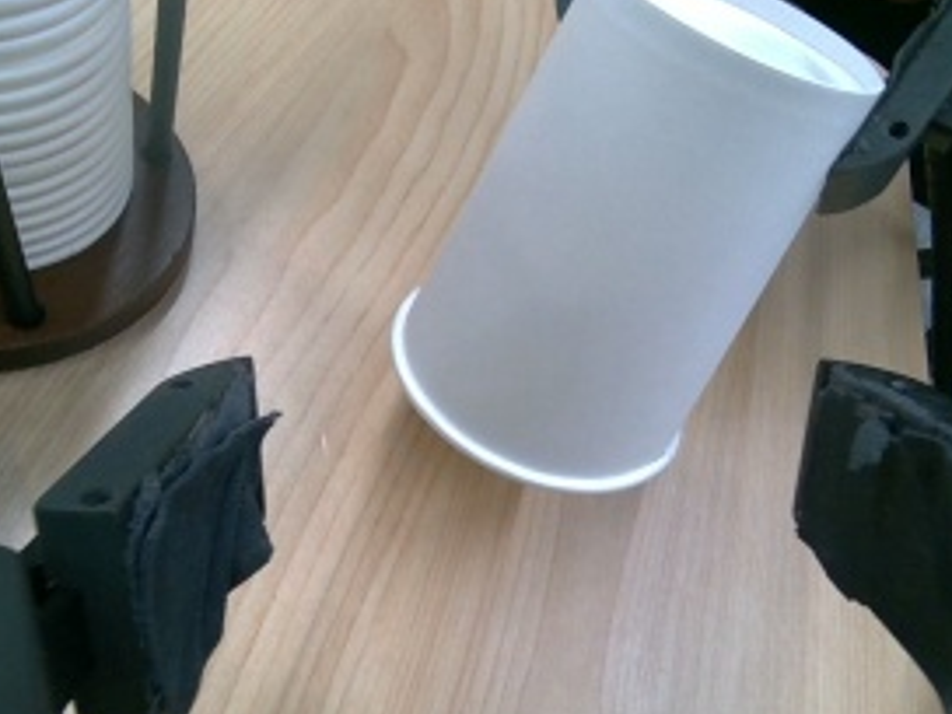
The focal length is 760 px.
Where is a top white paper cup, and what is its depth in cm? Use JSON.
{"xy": [698, 96], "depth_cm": 12.5}
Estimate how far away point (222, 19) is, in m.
0.274
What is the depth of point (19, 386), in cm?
18.4
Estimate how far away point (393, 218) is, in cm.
25.2
